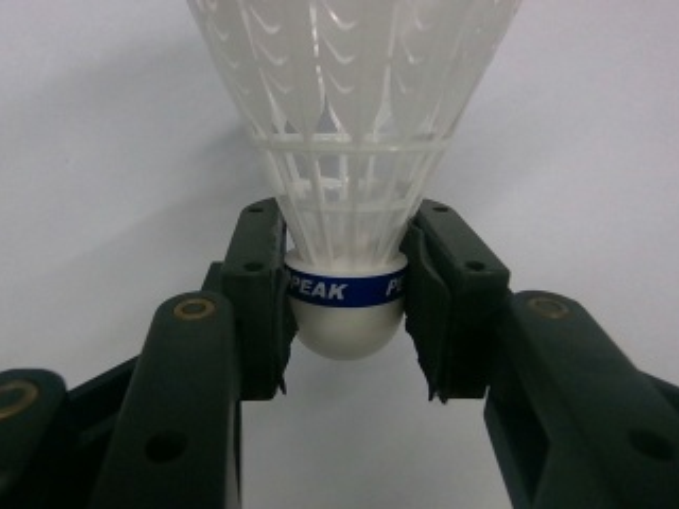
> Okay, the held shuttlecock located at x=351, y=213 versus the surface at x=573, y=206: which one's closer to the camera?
The held shuttlecock located at x=351, y=213.
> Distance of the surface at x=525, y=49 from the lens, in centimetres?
Approximately 14.9 centimetres.
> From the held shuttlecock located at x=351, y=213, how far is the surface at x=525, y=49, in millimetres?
Approximately 110 millimetres.
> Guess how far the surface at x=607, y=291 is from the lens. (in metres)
Approximately 0.149 metres.
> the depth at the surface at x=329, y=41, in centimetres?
Approximately 6.3 centimetres.
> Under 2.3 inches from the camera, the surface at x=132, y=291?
Nope.
